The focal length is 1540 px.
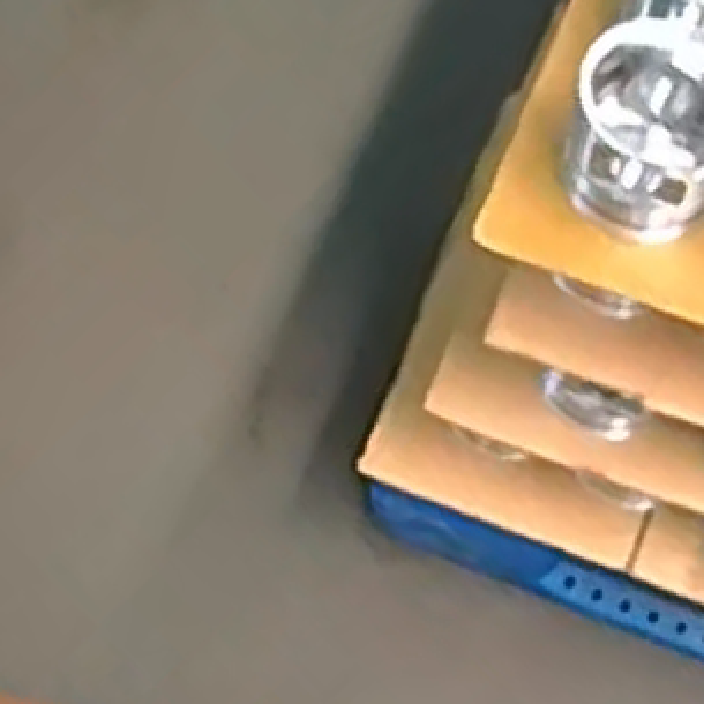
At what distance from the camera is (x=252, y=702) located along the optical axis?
4.627 ft

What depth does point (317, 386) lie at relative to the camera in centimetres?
153.0

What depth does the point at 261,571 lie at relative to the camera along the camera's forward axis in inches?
57.21

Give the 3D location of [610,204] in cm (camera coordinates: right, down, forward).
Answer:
(17.7, -9.9, 107.5)

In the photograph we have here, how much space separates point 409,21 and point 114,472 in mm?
644

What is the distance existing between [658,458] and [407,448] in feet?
0.73

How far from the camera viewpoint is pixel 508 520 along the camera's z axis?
134.2cm

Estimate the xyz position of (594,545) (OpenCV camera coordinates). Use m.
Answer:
(0.209, 0.167, 1.321)

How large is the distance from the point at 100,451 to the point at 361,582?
0.30 m

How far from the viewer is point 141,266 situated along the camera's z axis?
5.429ft

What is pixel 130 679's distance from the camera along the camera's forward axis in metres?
1.43

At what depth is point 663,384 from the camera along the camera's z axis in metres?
1.15

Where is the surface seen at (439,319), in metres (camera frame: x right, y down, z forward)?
(0.074, -0.026, 1.313)

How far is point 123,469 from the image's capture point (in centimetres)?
153.5

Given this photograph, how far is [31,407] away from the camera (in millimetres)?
1560
